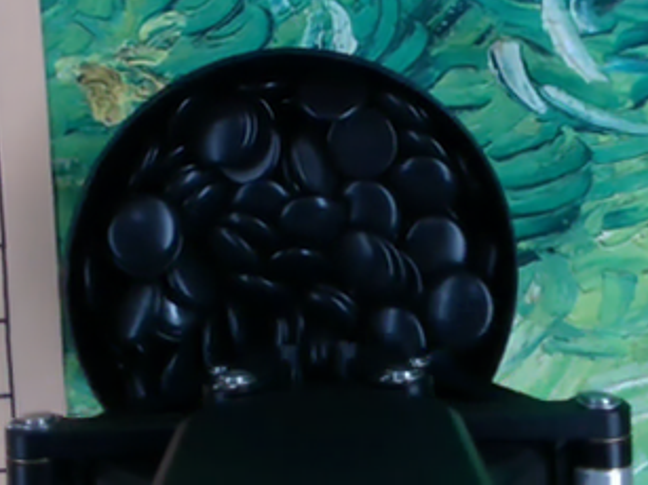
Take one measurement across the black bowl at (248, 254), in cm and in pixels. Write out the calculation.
True span: about 12.8 cm
Edges: (69, 247), (506, 201)
Apparent span = sqrt((506 - 69)^2 + (247 - 201)^2) = 439 px
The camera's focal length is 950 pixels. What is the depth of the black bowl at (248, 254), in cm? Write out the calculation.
Distance from the camera = focal length * true span / apparent span = 950 * 12.8 / 439 = 27.7 cm
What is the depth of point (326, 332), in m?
0.28
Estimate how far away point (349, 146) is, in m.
0.28
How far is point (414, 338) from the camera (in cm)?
28.2
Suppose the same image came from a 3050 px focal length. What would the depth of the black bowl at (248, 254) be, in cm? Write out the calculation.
Distance from the camera = focal length * true span / apparent span = 3050 * 12.8 / 439 = 88.9 cm
